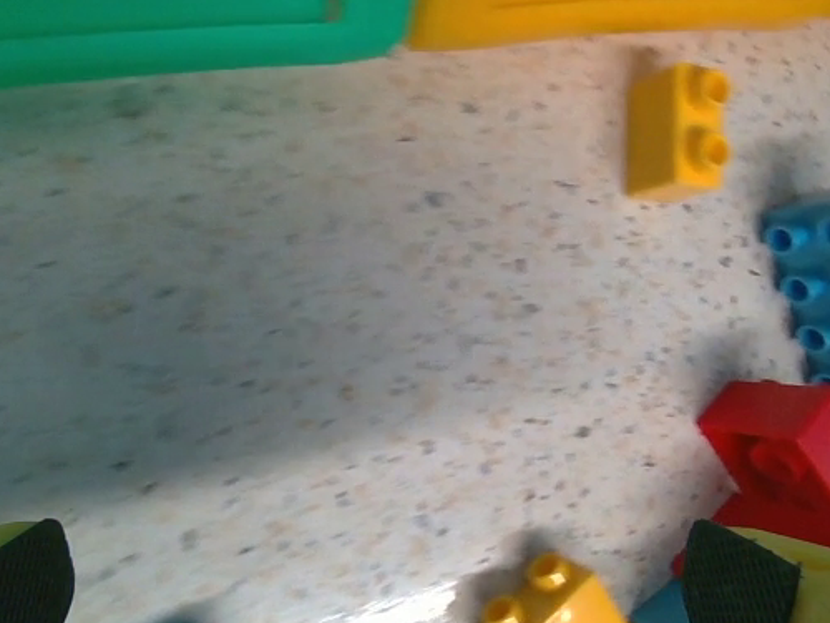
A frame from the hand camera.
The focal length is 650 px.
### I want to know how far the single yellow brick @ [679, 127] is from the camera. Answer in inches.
6.4

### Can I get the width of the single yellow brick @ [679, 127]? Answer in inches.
1.0

